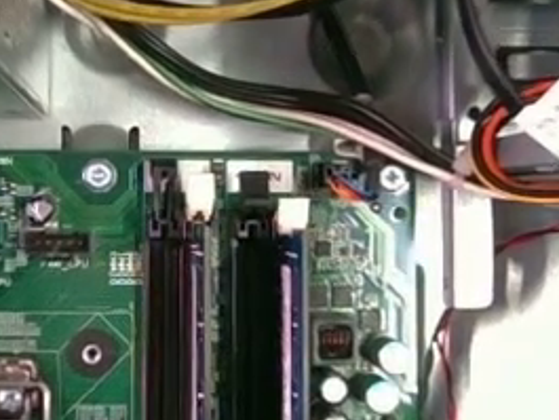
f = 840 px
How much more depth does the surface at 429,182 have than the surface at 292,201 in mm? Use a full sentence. Seen from the camera, the surface at 429,182 lies further off than the surface at 292,201 by about 35 mm.
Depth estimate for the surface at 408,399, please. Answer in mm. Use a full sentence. The range from the camera to the surface at 408,399 is 213 mm.
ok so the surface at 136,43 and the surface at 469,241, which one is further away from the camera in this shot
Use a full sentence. Of the surface at 136,43 and the surface at 469,241, the more distant from the viewpoint is the surface at 469,241.
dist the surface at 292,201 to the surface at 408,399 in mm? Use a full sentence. The surface at 292,201 and the surface at 408,399 are 61 mm apart.
